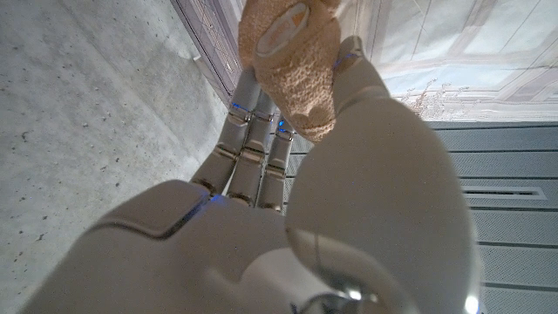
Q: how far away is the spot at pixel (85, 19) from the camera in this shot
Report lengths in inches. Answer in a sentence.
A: In this image, the depth of the spot at pixel (85, 19) is roughly 16.1 in.
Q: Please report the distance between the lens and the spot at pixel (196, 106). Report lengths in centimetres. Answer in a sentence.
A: The z-distance from the camera to the spot at pixel (196, 106) is 80.6 cm.
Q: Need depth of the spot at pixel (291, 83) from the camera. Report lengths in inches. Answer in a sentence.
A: In camera coordinates, the spot at pixel (291, 83) has a depth of 3.9 in.
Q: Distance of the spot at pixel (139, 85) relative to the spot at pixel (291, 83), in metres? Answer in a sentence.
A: distance from the spot at pixel (291, 83) to the spot at pixel (139, 85) is roughly 0.619 m
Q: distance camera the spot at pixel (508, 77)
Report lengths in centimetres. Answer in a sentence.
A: The camera is separated from the spot at pixel (508, 77) by 53.4 cm.
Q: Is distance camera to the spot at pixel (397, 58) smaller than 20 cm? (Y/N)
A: N
